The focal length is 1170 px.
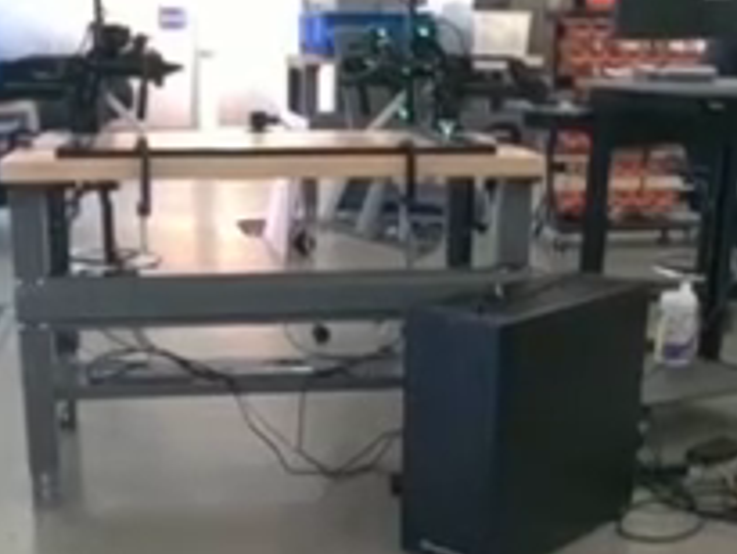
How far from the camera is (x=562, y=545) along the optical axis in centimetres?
232.0

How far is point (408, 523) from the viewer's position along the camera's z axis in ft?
7.500

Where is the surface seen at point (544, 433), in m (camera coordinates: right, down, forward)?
(0.339, 0.305, 2.241)

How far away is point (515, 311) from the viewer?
7.246 ft

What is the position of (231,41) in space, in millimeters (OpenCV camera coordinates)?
(-430, -726, 3752)

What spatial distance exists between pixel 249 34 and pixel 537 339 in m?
1.921

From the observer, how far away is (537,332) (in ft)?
7.237

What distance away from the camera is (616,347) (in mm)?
2416

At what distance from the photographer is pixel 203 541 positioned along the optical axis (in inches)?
91.32

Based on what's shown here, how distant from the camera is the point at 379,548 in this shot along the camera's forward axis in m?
2.294

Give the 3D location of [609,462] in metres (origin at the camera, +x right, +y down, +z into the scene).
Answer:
(0.505, 0.392, 2.434)

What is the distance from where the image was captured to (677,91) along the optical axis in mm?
3053

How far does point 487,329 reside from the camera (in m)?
2.131

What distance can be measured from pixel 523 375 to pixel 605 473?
0.396 metres
